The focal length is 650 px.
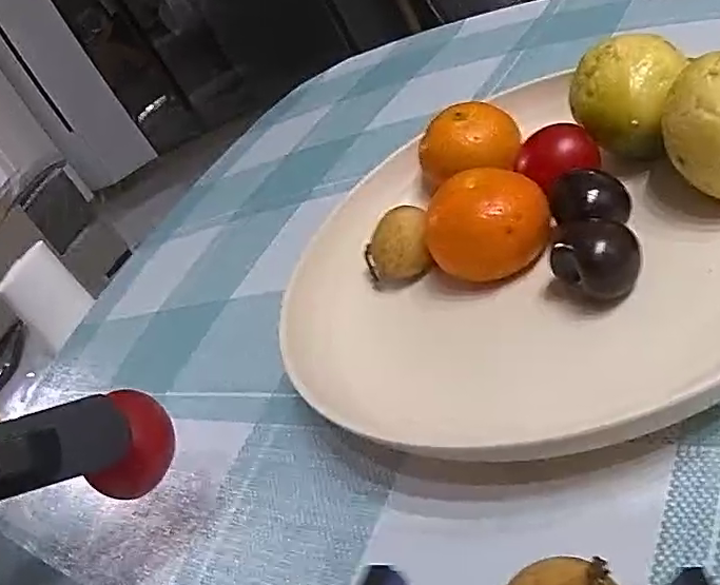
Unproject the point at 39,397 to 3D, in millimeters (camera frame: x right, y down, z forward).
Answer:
(-219, 57, 395)

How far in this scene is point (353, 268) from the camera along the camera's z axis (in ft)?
0.791

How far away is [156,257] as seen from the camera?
1.444ft

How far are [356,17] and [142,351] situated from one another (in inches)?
78.23

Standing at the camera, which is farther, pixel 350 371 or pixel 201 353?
pixel 201 353

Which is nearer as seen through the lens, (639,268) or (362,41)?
(639,268)

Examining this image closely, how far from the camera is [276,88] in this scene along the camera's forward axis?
2389 millimetres

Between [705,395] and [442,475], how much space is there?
7.3 centimetres

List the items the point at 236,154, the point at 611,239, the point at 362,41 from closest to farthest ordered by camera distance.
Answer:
1. the point at 611,239
2. the point at 236,154
3. the point at 362,41

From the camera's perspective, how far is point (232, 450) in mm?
221

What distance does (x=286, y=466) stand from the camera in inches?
7.83

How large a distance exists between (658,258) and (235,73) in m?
2.485

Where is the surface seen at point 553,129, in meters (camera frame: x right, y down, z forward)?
(0.062, -0.057, 0.210)

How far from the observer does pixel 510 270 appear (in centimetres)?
19.4

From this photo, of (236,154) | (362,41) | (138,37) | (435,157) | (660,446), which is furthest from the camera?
(138,37)

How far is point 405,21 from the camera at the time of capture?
2.094 meters

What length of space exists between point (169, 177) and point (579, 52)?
277.6 cm

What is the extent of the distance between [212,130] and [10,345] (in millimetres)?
2244

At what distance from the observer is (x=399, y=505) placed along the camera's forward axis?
0.162 meters

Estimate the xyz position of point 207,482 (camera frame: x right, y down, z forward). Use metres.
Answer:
(-0.056, 0.063, 0.217)

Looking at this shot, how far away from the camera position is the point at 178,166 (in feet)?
9.698

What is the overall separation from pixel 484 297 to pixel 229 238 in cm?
21.8
